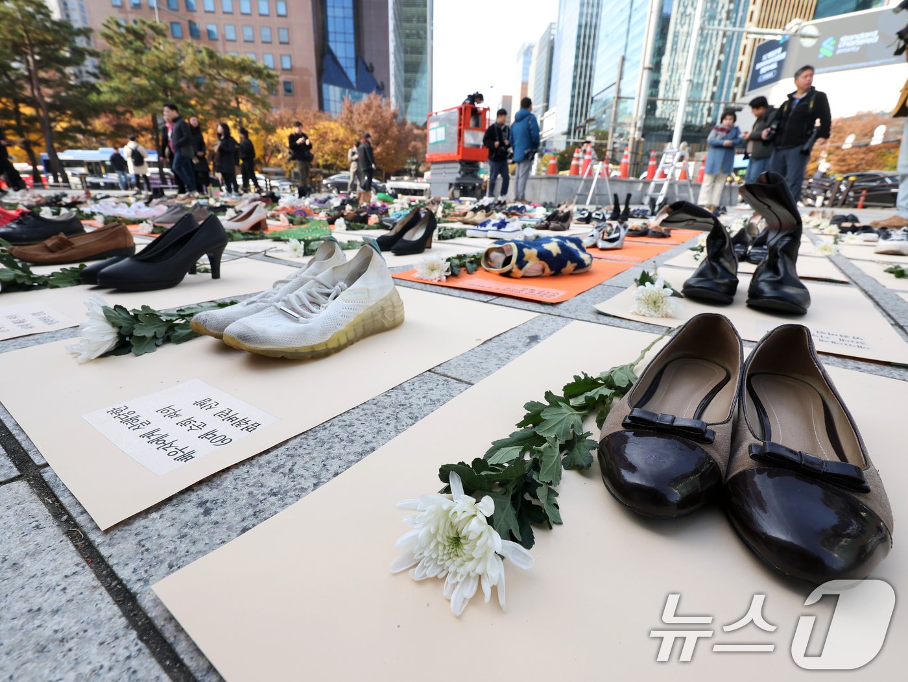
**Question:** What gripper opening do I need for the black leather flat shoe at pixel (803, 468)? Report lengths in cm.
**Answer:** 8.6 cm

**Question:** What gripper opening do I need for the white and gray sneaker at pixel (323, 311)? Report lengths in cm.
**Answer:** 8.1 cm

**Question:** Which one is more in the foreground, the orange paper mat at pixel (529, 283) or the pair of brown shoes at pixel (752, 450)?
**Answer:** The pair of brown shoes

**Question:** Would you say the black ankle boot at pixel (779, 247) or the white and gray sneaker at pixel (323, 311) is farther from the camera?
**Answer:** The black ankle boot

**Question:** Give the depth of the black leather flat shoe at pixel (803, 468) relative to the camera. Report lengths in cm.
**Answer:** 30.7 cm

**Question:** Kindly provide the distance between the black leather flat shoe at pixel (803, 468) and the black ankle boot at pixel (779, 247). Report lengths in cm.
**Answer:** 54.0 cm

